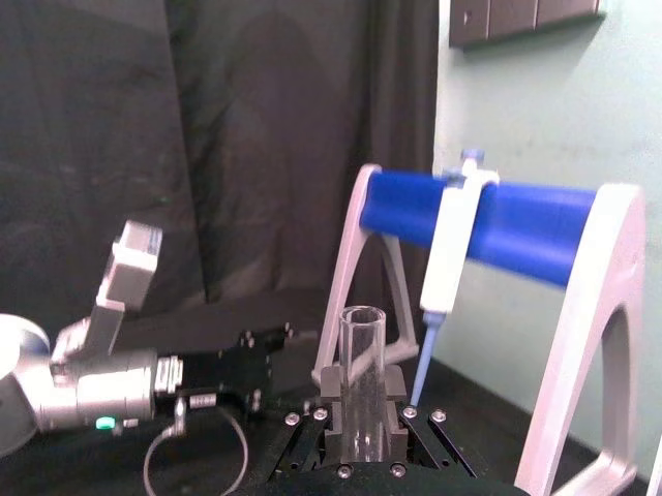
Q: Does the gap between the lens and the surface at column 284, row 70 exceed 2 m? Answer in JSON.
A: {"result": false}
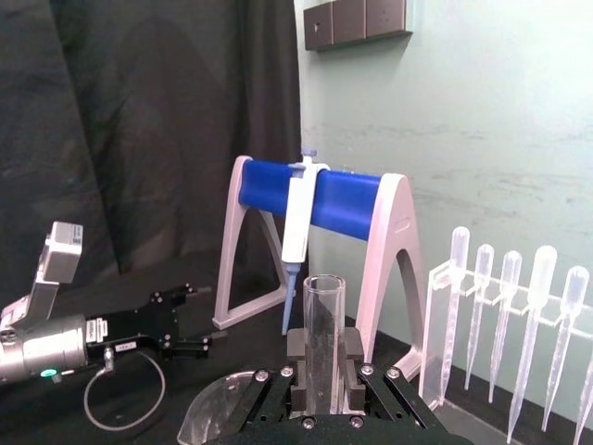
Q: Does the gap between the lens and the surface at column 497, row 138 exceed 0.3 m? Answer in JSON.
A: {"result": true}
